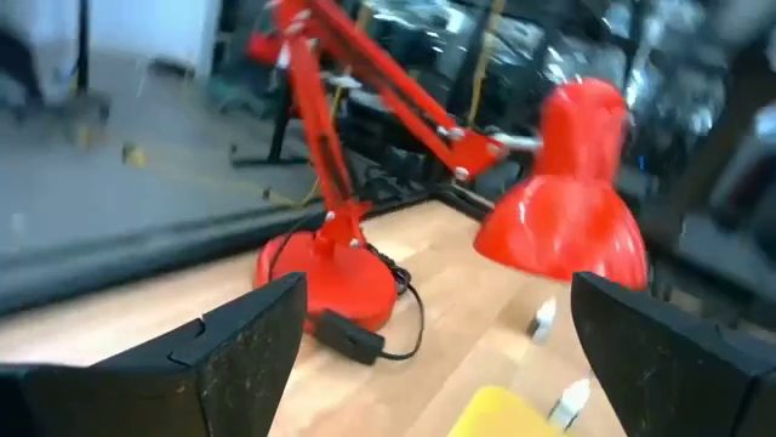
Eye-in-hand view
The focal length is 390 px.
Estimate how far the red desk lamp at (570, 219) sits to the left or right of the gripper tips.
Right 10.5cm
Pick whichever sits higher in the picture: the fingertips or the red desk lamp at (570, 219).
The red desk lamp at (570, 219)
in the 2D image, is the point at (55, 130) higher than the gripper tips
Yes
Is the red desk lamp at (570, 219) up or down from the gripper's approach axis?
Down
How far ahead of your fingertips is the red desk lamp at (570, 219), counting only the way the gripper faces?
14.4cm
